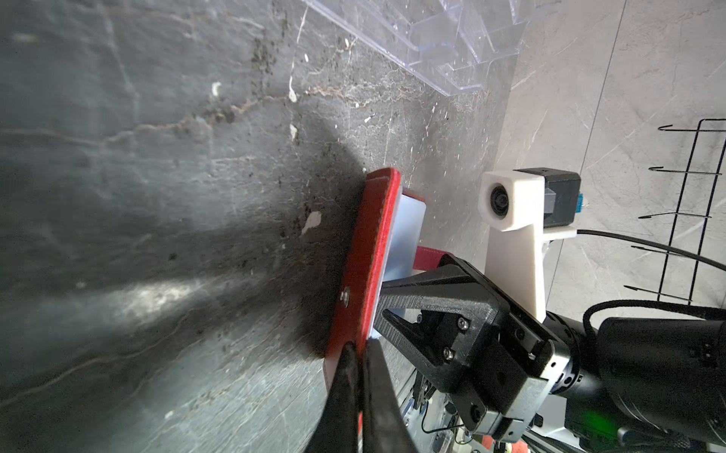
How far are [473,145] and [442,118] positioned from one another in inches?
6.65

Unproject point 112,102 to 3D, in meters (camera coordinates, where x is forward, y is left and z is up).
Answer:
(0.057, 0.056, 0.024)

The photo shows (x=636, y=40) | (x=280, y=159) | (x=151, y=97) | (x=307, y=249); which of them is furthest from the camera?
(x=636, y=40)

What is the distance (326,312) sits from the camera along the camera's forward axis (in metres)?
0.143

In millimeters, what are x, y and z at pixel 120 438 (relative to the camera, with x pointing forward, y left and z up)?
(71, 68, -59)

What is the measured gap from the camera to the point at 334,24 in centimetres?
10.6

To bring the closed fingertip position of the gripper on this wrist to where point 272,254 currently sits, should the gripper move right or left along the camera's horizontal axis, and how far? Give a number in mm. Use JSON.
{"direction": "left", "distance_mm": 36}

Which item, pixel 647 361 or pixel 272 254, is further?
pixel 647 361

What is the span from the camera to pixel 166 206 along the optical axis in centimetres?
6.9

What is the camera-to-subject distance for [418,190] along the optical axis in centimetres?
22.6

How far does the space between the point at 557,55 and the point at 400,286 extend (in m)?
0.742

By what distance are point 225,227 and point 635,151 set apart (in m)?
0.788

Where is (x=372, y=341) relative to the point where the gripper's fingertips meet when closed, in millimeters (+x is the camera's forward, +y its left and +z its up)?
(1, -4, 6)

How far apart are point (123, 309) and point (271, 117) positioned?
0.068 metres

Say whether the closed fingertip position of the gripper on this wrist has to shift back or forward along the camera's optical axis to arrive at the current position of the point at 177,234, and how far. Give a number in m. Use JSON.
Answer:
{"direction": "back", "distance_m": 0.021}

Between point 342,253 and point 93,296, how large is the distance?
0.100 m

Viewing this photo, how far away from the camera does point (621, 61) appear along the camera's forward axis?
548 millimetres

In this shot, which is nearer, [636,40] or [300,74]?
[300,74]

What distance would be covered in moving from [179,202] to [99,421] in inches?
2.24

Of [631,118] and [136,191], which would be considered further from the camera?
[631,118]

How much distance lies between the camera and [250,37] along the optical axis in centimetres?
7.9

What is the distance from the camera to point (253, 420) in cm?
11.3

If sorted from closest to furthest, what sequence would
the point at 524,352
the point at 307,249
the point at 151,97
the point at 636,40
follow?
the point at 151,97, the point at 307,249, the point at 524,352, the point at 636,40

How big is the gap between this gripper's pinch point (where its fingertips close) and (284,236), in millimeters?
55

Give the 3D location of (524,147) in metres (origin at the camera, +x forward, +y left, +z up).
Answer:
(0.647, -0.413, 0.162)

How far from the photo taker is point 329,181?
123mm

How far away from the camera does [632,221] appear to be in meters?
0.545
